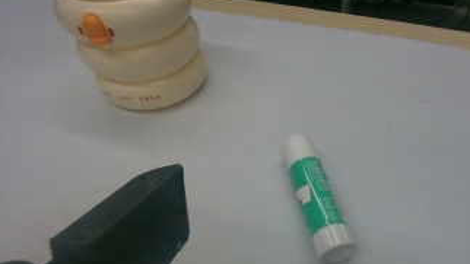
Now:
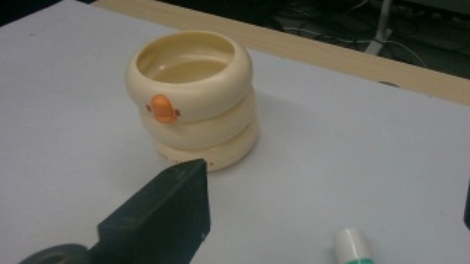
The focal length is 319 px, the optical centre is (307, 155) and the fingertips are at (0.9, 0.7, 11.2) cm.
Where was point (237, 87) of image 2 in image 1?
[173, 11]
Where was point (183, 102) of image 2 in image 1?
[115, 21]
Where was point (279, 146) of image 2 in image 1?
[229, 86]
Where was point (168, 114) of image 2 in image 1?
[102, 34]
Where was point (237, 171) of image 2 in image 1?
[185, 108]
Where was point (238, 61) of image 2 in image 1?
out of view
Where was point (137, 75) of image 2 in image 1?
out of view
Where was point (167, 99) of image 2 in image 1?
[98, 18]
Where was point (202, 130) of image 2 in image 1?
[142, 58]
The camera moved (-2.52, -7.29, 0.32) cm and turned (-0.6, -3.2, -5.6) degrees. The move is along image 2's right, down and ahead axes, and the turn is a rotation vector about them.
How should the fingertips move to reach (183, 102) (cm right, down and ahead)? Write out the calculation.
Match in image 1: (115, 21)
Lens distortion: small
With the camera's turn undone = (115, 21) rotated by (0.6, 3.2, 5.6) degrees = (151, 4)
Parallax in y = 4 - 102 = -98 px
Pixels from centre = 4 - 155 = -151 px
Depth = (focal length * move down - pixels from centre * move ahead) / parallax = (319 * (-7.29) - (-151) * 0.32) / (-98) = (-2325.51 - (-48.32)) / (-98) = -2277.19 / (-98) = 23.2 cm
Right of the camera = (x - centre x) * depth / focal length = (183 - 307) * 23.2 / 319 = -9.0 cm
Down from the camera = (y - centre y) * depth / focal length = (102 - 155) * 23.2 / 319 = -3.9 cm
From the fingertips = (right, down, depth) - fingertips = (-9.0, -3.9, 23.2) - (0.9, 0.7, 11.2) = (-9.9, -4.6, 12.0) cm
If I closed now, would that point be between the fingertips? no
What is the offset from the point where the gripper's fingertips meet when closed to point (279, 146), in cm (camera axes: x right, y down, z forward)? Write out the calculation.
Match in image 1: (229, 86)
Lens distortion: small
With the camera's turn undone = (229, 86) rotated by (0.6, 3.2, 5.6) degrees = (255, 77)
Parallax in y = 77 - 146 = -69 px
Pixels from centre = 77 - 155 = -78 px
Depth = (focal length * move down - pixels from centre * move ahead) / parallax = (319 * (-7.29) - (-78) * 0.32) / (-69) = (-2325.51 - (-24.96)) / (-69) = -2300.55 / (-69) = 33.3 cm
Right of the camera = (x - centre x) * depth / focal length = (279 - 307) * 33.3 / 319 = -2.9 cm
Down from the camera = (y - centre y) * depth / focal length = (146 - 155) * 33.3 / 319 = -0.9 cm
From the fingertips = (right, down, depth) - fingertips = (-2.9, -0.9, 33.3) - (0.9, 0.7, 11.2) = (-3.8, -1.6, 22.1) cm
If I closed now, would that point be between the fingertips? no
